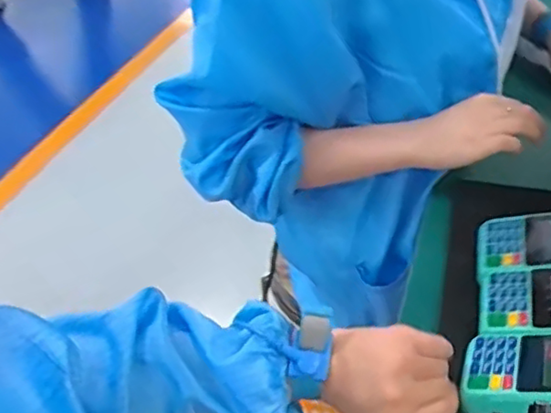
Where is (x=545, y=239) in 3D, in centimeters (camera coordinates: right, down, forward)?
(24.1, 2.8, 52.6)

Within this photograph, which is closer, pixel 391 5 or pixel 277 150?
pixel 391 5

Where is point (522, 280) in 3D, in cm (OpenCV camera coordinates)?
(20.6, 6.1, 49.4)

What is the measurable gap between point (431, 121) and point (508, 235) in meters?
0.16

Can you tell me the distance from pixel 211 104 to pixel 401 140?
0.622 feet

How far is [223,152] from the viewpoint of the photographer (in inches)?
25.39

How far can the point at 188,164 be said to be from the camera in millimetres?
698

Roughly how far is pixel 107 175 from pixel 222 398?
70.42 inches

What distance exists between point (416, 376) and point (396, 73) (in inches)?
12.46

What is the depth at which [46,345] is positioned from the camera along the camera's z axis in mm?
398

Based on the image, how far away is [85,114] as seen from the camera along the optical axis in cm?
220.9

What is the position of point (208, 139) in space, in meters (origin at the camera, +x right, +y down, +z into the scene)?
(-0.062, -0.066, 0.664)

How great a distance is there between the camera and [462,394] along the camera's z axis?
0.42 metres

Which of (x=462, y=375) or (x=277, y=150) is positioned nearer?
(x=462, y=375)

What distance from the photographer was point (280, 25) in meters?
0.59

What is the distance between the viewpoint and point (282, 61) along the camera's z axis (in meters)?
0.61

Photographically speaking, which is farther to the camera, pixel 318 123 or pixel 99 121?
pixel 99 121

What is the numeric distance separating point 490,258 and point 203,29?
0.33 metres

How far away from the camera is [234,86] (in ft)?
2.06

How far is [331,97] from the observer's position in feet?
2.04

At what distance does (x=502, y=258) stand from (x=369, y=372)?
204 millimetres

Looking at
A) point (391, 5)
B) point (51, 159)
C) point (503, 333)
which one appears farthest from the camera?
point (51, 159)

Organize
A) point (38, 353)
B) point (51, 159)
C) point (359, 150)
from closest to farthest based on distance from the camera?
point (38, 353) → point (359, 150) → point (51, 159)
